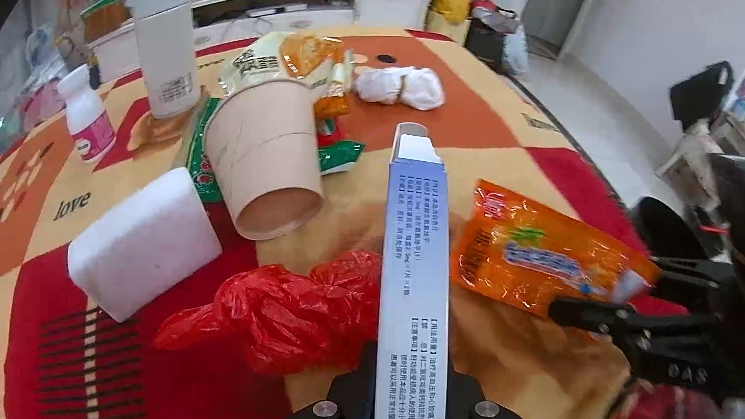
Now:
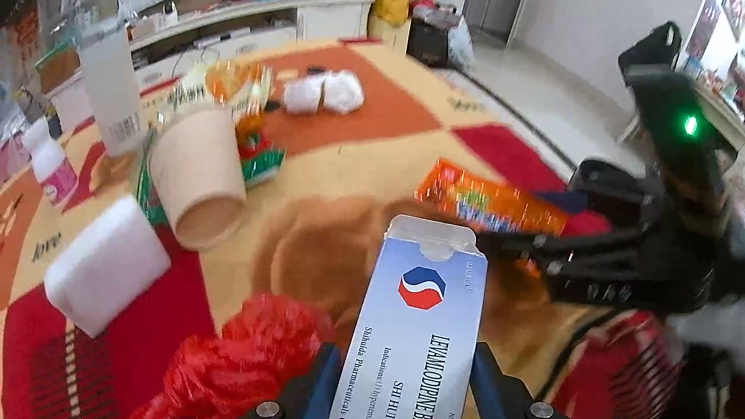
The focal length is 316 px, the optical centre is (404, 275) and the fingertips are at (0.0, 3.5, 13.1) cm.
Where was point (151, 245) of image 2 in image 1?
[201, 230]
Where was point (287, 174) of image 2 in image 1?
[362, 170]
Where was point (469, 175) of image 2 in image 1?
[544, 204]
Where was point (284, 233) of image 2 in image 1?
[357, 238]
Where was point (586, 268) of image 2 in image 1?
[668, 348]
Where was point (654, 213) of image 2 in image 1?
[723, 300]
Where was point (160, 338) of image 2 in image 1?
[203, 335]
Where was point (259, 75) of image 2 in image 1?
[341, 56]
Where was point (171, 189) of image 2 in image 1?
[235, 169]
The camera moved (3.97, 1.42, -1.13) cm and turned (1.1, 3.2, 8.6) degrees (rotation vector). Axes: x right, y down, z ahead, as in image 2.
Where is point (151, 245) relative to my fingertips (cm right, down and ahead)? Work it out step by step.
In image 1: (201, 230)
Lens distortion: too large to triangulate
Depth ≈ 15.1 cm
Right of the camera ≈ -16.0 cm
Down from the camera ≈ -1.9 cm
Offset = (right, down, depth) - fingertips = (-16.0, -1.9, 15.1) - (0.0, 3.5, 13.1) = (-16.0, -5.4, 2.0) cm
Between the fingers? no
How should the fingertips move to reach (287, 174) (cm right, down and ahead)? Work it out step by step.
In image 1: (362, 170)
Lens distortion: too large to triangulate
Depth ≈ 23.4 cm
Right of the camera ≈ -9.5 cm
Down from the camera ≈ -8.2 cm
Offset = (right, down, depth) - fingertips = (-9.5, -8.2, 23.4) - (0.0, 3.5, 13.1) = (-9.5, -11.7, 10.3) cm
Between the fingers? no
